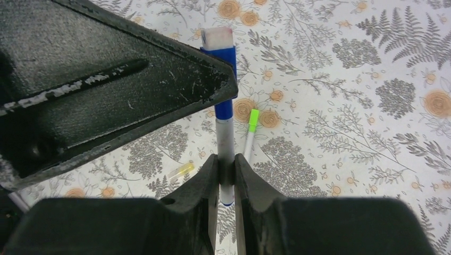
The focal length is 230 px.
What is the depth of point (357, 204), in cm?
3.3
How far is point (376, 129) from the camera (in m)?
0.340
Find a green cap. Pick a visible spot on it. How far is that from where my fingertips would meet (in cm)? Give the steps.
Where the fingertips would meet: pixel (226, 158), depth ≈ 14.9 cm
Green cap: pixel (254, 112), depth ≈ 34.6 cm
Forward = object depth - fingertip depth = 34.6 - 14.9 = 19.7 cm
Right of the fingertips ≈ 4.1 cm
Down from the fingertips ≈ -4.4 cm
Total distance = sqrt(forward^2 + right^2 + down^2) = sqrt(19.7^2 + 4.1^2 + (-4.4)^2) = 20.6 cm
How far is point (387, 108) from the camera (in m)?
0.344
